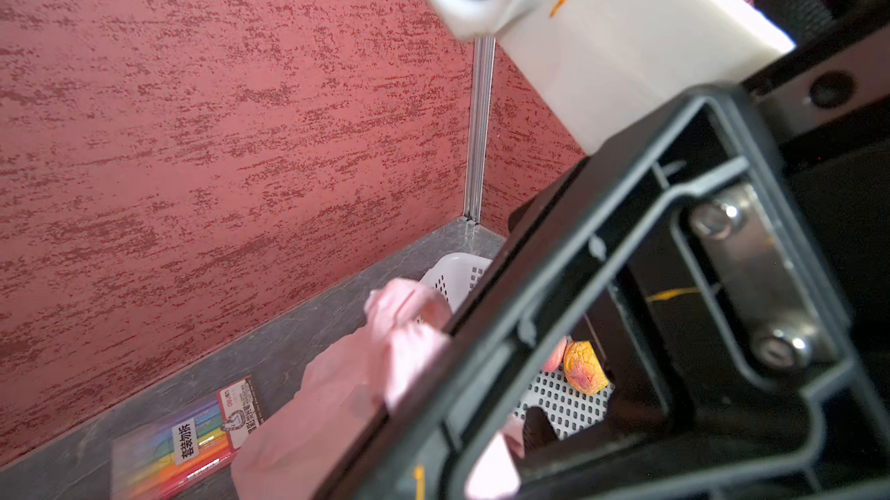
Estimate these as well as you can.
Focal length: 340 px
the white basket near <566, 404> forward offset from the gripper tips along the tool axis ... 0.256 m
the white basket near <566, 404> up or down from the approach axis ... down
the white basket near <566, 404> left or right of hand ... right
